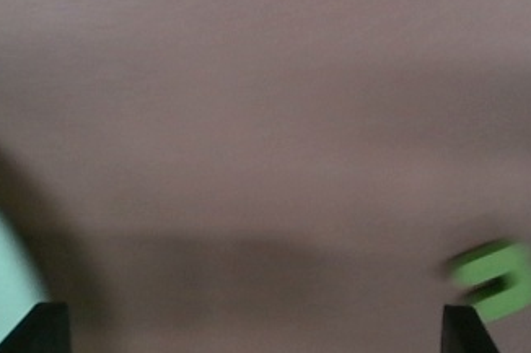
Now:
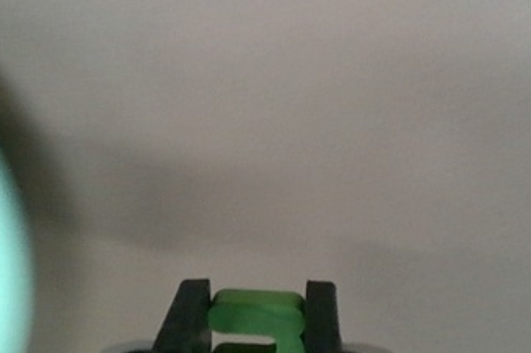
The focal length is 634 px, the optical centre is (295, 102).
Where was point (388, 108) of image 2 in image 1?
[387, 100]
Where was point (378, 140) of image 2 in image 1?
[384, 134]
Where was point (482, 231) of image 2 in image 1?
[505, 203]
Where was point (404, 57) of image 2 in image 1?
[392, 48]
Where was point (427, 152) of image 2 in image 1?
[434, 135]
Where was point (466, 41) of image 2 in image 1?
[447, 20]
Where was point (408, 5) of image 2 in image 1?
out of view
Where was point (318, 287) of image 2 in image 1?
on the gripper
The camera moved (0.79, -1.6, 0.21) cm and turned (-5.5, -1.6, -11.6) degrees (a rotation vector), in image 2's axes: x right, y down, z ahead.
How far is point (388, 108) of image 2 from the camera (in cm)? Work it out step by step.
Same point in image 1: (387, 100)
Lens distortion: small
With the camera's turn undone = (387, 100) rotated by (5.5, 1.6, 11.6) degrees = (410, 60)
Shift in y = 60 - 108 = -48 px
Pixels from centre = 60 - 102 = -42 px
Depth = (focal length × move down - pixels from centre × move ahead) / shift = (634 × (-1.6) - (-42) × 0.21) / (-48) = (-1014.4 - (-8.82)) / (-48) = -1005.58 / (-48) = 20.9 cm
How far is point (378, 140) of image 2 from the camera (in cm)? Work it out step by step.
Same point in image 1: (384, 134)
Lens distortion: small
With the camera's turn undone = (384, 134) rotated by (5.5, 1.6, 11.6) degrees = (400, 93)
Shift in y = 93 - 140 = -47 px
Pixels from centre = 93 - 102 = -9 px
Depth = (focal length × move down - pixels from centre × move ahead) / shift = (634 × (-1.6) - (-9) × 0.21) / (-47) = (-1014.4 - (-1.89)) / (-47) = -1012.51 / (-47) = 21.5 cm
